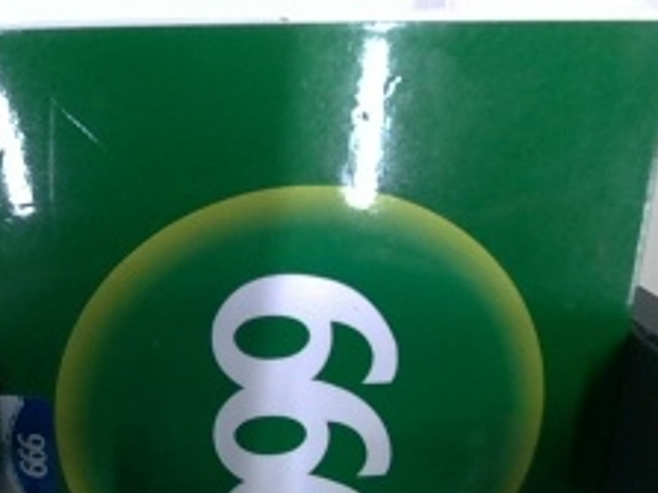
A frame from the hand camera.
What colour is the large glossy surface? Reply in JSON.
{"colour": "green"}
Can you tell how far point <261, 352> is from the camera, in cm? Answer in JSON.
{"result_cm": 7.2}
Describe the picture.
A close-up of a shiny green surface with large white sideways digits inside a yellow-green ring, with a small blue patch bearing 666 at the lower left and a dark object at the right edge.
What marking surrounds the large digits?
A yellowish ring that fades inward surrounds them.
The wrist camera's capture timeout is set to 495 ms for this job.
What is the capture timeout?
The capture timeout is 495 ms.
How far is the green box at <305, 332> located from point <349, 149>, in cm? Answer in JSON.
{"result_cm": 2.1}
